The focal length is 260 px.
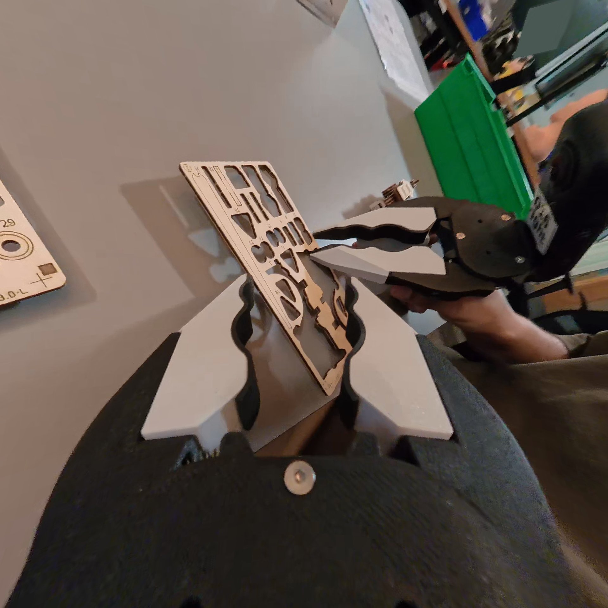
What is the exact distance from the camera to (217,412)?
66mm

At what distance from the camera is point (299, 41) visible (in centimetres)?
29.1

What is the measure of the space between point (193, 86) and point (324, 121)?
0.495 ft

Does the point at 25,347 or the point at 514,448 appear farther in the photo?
the point at 25,347

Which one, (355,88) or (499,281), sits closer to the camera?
(499,281)

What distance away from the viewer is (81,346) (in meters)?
0.11

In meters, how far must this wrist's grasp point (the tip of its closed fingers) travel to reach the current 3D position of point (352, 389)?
0.09

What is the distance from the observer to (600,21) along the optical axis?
3.55 metres

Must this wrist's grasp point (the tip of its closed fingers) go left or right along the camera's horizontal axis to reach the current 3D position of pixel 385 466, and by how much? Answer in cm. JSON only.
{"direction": "right", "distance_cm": 1.7}

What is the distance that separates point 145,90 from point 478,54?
3.29 meters

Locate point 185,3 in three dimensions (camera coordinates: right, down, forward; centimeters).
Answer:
(-9.1, -23.1, 19.6)

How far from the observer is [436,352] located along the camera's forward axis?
0.280ft

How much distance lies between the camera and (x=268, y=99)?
23.1 centimetres

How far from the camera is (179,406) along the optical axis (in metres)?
0.07

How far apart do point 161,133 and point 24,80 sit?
0.190 ft

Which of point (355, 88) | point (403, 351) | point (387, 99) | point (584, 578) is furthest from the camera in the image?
point (387, 99)

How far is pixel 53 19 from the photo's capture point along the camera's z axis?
13.5cm

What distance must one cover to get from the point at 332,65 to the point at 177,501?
17.55 inches

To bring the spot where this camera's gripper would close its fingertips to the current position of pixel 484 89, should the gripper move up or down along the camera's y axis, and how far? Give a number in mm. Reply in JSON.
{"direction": "up", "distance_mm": 424}

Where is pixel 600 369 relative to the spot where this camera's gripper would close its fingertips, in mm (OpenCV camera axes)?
(269, 73, 78)

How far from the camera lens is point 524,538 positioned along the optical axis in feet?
0.15

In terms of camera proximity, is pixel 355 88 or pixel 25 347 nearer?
pixel 25 347

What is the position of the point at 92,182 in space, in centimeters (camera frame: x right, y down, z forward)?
(-10.6, -6.1, 12.8)

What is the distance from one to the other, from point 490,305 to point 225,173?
0.820 feet

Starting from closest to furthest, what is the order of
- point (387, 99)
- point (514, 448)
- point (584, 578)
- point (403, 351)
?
point (514, 448) < point (403, 351) < point (584, 578) < point (387, 99)

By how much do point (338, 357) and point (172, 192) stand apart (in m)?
0.16

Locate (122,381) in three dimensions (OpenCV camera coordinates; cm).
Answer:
(-8.3, 3.5, 11.6)
